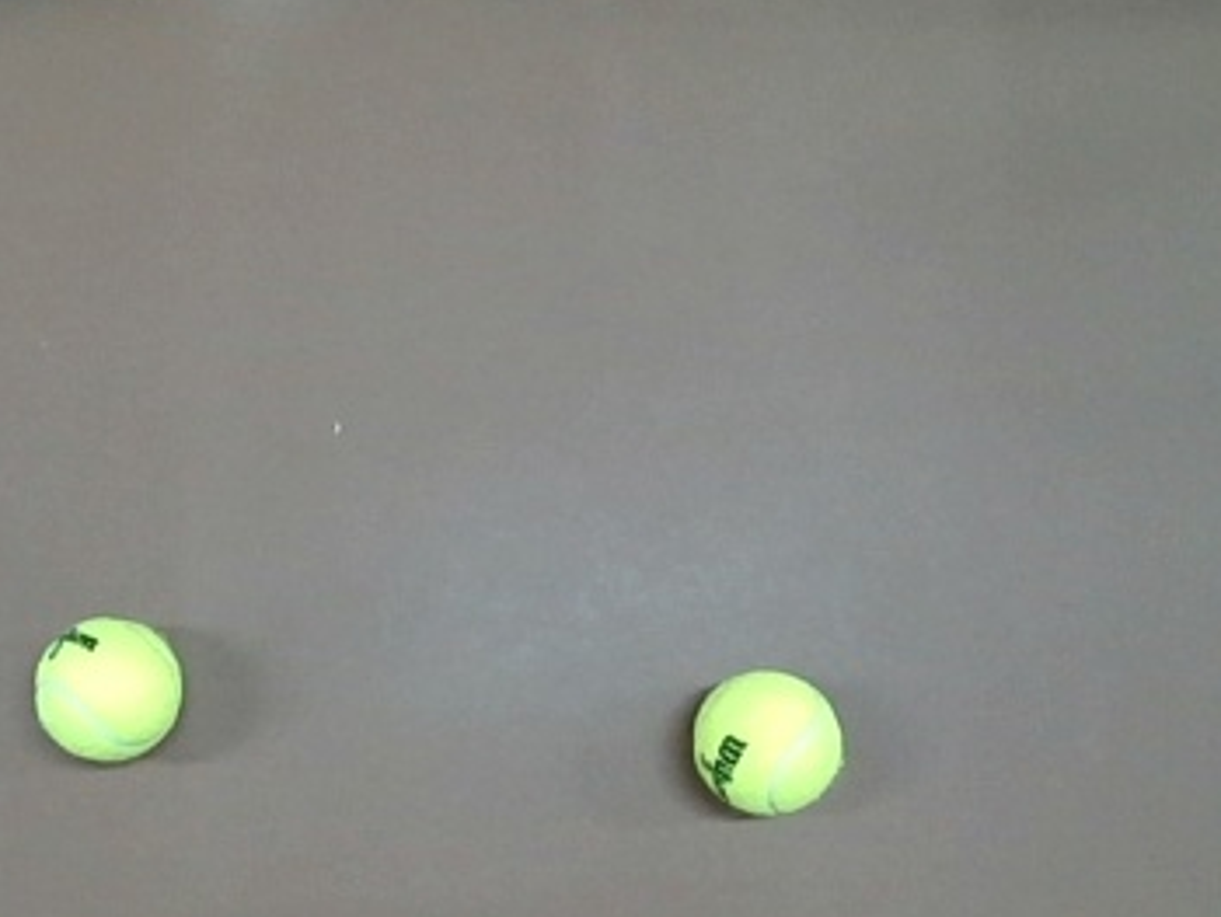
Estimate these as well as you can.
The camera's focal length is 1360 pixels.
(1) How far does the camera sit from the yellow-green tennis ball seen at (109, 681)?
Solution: Measured from the camera, the yellow-green tennis ball seen at (109, 681) is 61.3 centimetres away.
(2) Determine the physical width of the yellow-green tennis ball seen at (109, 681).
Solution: The physical width of the yellow-green tennis ball seen at (109, 681) comes out to 6.5 centimetres.
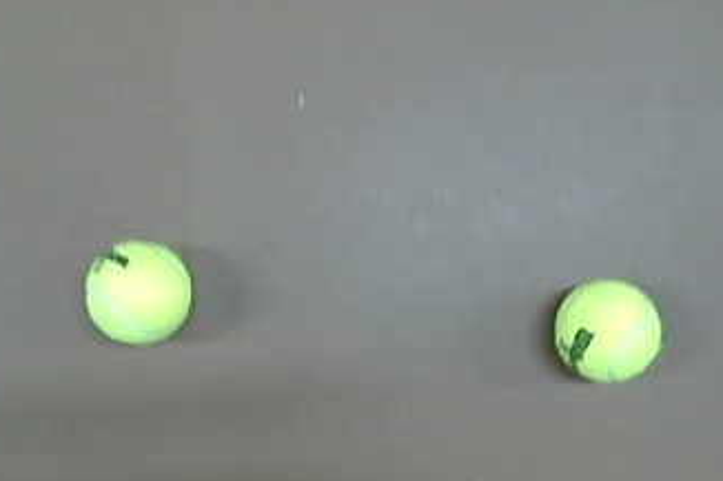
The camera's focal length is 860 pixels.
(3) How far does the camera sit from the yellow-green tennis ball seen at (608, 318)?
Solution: Measured from the camera, the yellow-green tennis ball seen at (608, 318) is 54.9 centimetres away.
